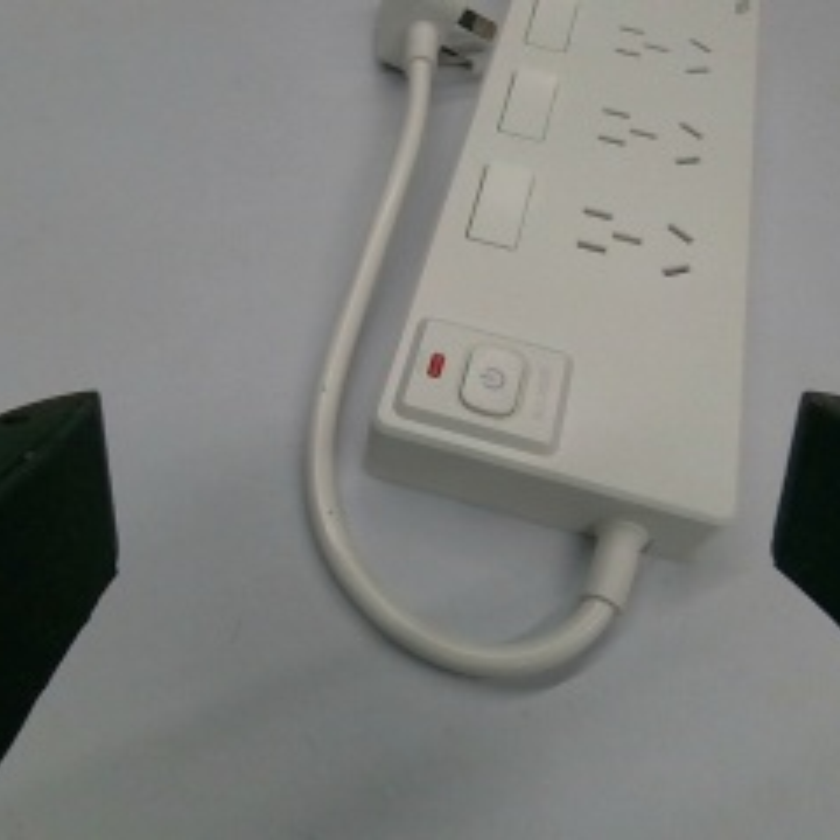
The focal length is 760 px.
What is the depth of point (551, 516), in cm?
18.6
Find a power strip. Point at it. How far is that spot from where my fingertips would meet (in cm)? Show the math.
Where the fingertips would meet: pixel (463, 434), depth ≈ 11.2 cm
Power strip: pixel (558, 414), depth ≈ 17.7 cm
Ahead = object depth - fingertip depth = 17.7 - 11.2 = 6.5 cm
Right of the fingertips ≈ 2.8 cm
Down from the fingertips ≈ -0.3 cm
Straight-line distance = sqrt(ahead^2 + right^2 + down^2) = sqrt(6.5^2 + 2.8^2 + (-0.3)^2) = 7.1 cm
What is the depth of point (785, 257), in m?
0.239
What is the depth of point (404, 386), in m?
0.178
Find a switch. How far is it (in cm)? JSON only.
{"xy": [533, 89], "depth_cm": 23.4}
